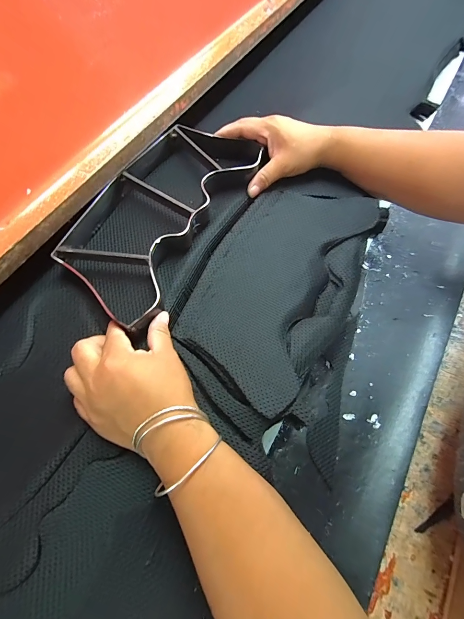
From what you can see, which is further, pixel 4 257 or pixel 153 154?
pixel 153 154

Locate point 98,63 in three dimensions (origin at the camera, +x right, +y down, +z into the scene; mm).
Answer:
(-130, -240, 282)

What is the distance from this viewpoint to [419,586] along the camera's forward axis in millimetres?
258

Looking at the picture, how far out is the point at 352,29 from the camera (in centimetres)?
72.0

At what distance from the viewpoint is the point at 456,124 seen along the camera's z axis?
56.3 centimetres

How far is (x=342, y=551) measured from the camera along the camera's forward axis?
276mm

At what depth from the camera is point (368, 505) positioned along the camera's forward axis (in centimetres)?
28.9

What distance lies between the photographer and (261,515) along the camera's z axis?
20.4 centimetres

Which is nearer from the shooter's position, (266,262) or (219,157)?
(266,262)

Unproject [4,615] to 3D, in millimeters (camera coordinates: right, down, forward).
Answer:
(-168, 225, 210)

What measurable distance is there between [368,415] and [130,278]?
323 millimetres

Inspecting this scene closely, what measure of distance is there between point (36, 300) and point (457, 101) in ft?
2.74

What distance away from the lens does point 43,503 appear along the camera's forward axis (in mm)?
241

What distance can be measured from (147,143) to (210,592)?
1.464 ft

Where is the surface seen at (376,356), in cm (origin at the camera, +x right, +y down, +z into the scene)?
(18.6, 6.1, 36.3)

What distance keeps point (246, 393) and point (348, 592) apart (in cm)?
15.9

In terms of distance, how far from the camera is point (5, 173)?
26.2cm

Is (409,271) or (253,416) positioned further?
(409,271)

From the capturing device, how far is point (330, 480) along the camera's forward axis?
303 mm

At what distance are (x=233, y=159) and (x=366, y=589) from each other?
513 mm

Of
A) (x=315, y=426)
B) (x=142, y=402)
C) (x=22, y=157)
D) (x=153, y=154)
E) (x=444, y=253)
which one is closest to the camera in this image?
(x=142, y=402)

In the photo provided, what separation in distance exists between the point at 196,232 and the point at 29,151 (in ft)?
0.58

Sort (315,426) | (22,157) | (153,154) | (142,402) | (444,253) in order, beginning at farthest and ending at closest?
(444,253), (153,154), (315,426), (22,157), (142,402)
